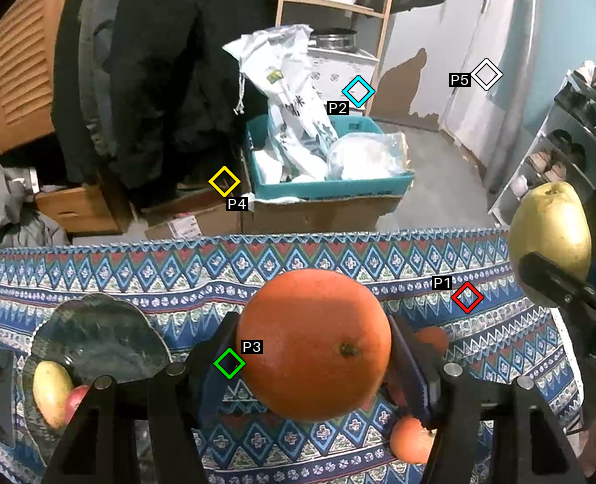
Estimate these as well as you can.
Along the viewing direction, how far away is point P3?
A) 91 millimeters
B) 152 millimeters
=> A
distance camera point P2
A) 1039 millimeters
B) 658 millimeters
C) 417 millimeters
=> B
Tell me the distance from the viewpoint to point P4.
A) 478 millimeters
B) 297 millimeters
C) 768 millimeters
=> C
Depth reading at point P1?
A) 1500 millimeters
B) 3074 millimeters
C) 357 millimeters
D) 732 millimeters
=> C
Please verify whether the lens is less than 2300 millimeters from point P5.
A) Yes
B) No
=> A
